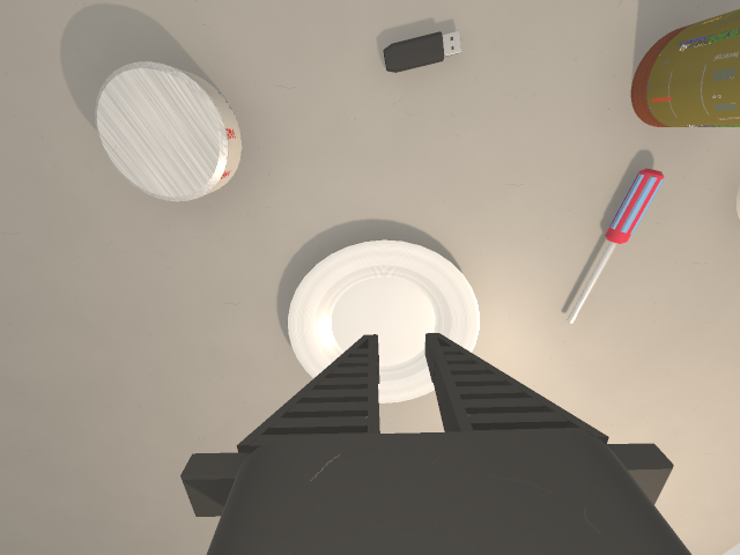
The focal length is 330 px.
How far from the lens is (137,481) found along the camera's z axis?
0.409 meters

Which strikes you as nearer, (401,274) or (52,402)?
(401,274)

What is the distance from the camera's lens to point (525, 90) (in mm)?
237

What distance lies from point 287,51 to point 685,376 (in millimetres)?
475

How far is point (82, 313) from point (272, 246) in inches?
7.74

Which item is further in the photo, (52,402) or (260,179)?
(52,402)

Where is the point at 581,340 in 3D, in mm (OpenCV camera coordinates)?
(206, 62, 325)

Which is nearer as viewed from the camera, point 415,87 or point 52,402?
point 415,87

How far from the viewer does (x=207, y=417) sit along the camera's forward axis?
0.366 metres

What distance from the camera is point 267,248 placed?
285mm

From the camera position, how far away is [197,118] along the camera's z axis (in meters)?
0.212

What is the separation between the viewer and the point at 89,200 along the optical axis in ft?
0.879

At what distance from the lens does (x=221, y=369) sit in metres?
0.338

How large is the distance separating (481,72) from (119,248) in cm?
31.9

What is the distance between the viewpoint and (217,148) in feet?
0.720

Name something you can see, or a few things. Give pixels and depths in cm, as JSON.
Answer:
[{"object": "plate", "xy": [384, 305], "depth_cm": 30.4}, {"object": "plug", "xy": [421, 51], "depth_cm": 21.9}, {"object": "can", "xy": [168, 131], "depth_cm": 21.5}, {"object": "screwdriver", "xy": [623, 223], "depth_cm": 26.2}]

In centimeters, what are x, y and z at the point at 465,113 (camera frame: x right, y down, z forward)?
(7.0, -12.0, 24.3)

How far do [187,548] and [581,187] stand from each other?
2.144 ft
